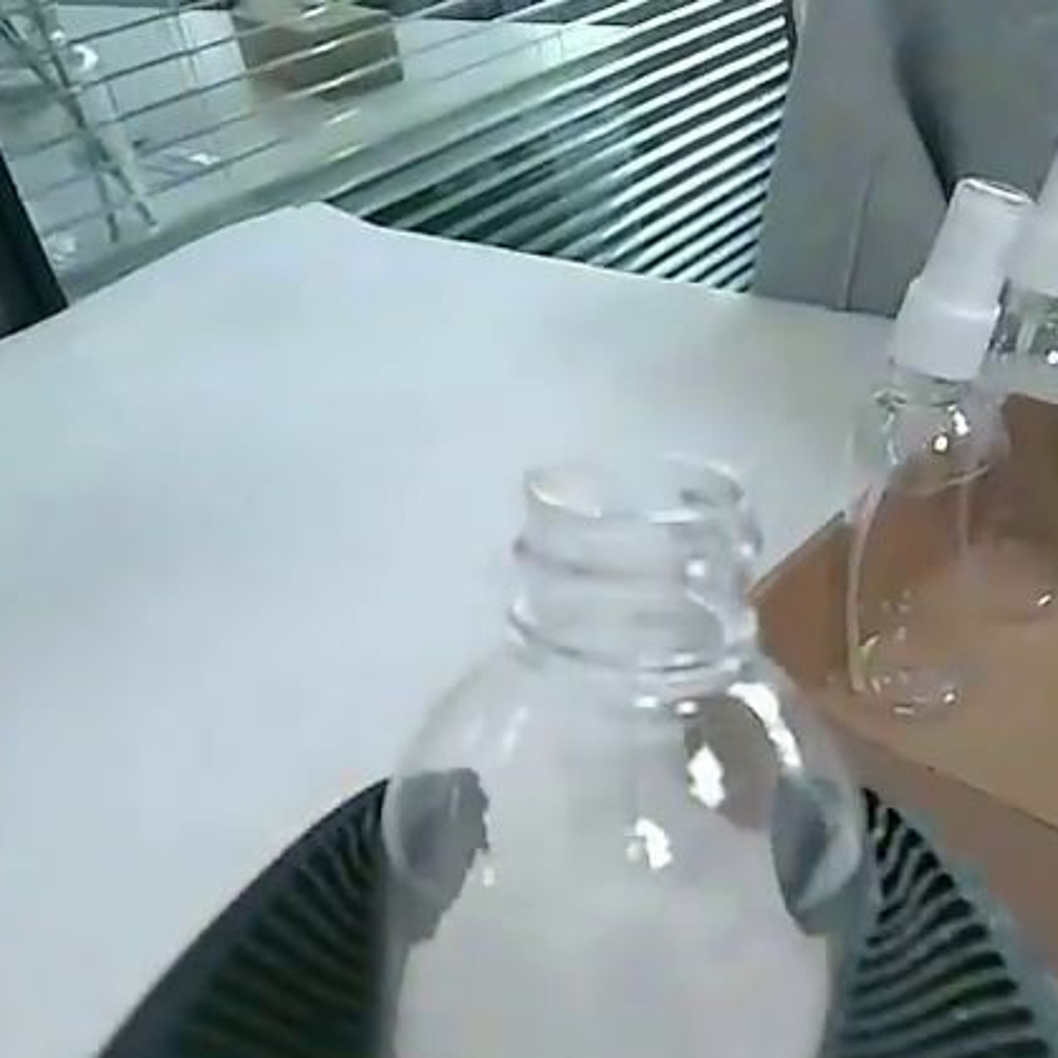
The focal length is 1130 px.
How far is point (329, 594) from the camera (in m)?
0.41
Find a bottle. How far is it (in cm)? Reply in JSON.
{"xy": [627, 847], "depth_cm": 10.6}
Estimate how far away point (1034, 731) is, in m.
0.32
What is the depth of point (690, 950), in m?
0.11
